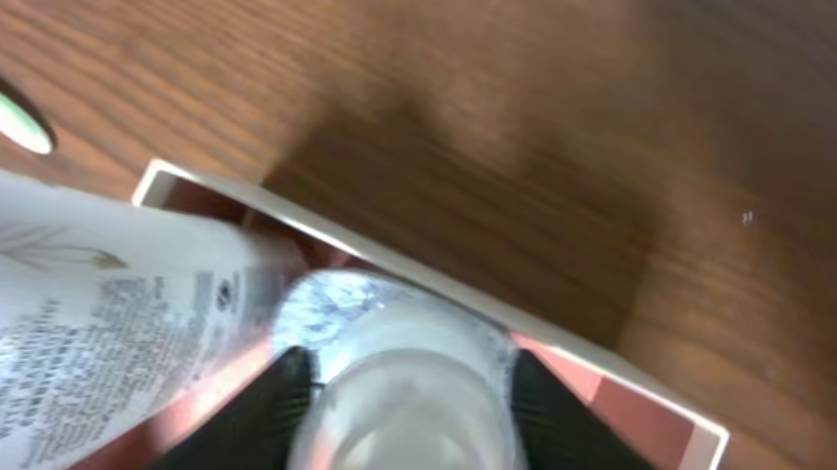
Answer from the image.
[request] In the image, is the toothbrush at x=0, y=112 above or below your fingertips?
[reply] Above
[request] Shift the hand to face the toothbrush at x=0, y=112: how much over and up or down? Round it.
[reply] Left: 8 inches; up: 0 inches
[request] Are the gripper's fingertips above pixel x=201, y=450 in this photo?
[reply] Yes
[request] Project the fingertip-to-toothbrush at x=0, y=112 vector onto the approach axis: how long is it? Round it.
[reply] 7 inches
